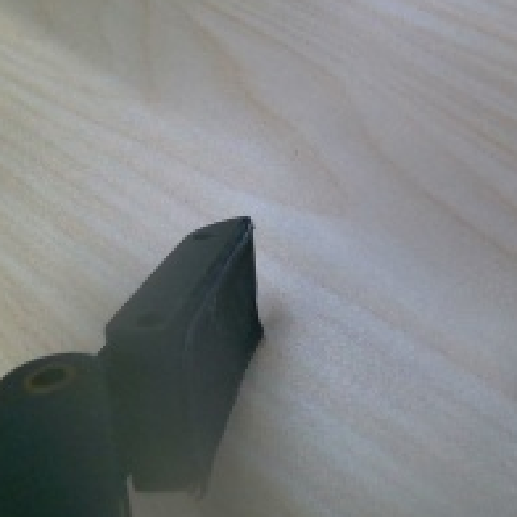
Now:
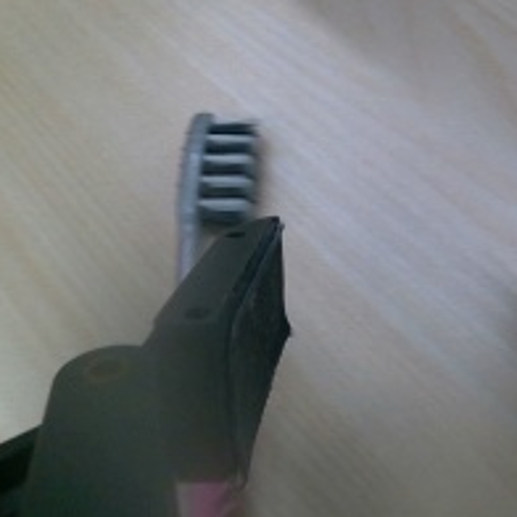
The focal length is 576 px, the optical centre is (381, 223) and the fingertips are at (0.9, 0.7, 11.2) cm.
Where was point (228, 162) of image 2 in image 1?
out of view
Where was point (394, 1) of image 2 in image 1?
[131, 14]
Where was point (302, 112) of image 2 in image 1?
[9, 122]
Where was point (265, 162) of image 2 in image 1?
out of view
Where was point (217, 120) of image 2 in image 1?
out of view
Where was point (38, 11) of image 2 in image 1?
out of view
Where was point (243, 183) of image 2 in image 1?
out of view
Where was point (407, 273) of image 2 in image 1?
[110, 277]
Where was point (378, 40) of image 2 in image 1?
[109, 50]
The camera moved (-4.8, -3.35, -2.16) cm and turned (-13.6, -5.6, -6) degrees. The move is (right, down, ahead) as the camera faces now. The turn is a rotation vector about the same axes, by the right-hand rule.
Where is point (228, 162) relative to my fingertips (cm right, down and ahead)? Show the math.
In image 1: out of view, so can't triangulate
Depth: about 13.7 cm
Right of the camera = (x - centre x) * depth / focal length = (228 - 381) * 13.7 / 576 = -3.6 cm
Down from the camera = (y - centre y) * depth / focal length = (162 - 223) * 13.7 / 576 = -1.5 cm
Offset = (right, down, depth) - fingertips = (-3.6, -1.5, 13.7) - (0.9, 0.7, 11.2) = (-4.5, -2.2, 2.5) cm
If I closed now, would that point be between the fingertips? no
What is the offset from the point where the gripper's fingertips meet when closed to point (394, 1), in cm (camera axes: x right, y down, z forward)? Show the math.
In image 1: (131, 14)
Lens distortion: small
With the camera's turn undone = (131, 14) rotated by (13.6, 5.6, 6) degrees = (200, -173)
Parallax in x = 200 - 394 = -194 px
Pixels from centre = 200 - 381 = -181 px
Depth = (focal length * move right - pixels from centre * move ahead) / parallax = (576 * (-4.8) - (-181) * (-2.16)) / (-194) = (-2764.8 - 390.96) / (-194) = -3155.76 / (-194) = 16.3 cm
Right of the camera = (x - centre x) * depth / focal length = (394 - 381) * 16.3 / 576 = 0.4 cm
Down from the camera = (y - centre y) * depth / focal length = (1 - 223) * 16.3 / 576 = -6.3 cm
Offset = (right, down, depth) - fingertips = (0.4, -6.3, 16.3) - (0.9, 0.7, 11.2) = (-0.5, -7.0, 5.1) cm
If I closed now, would that point be between the fingertips? no
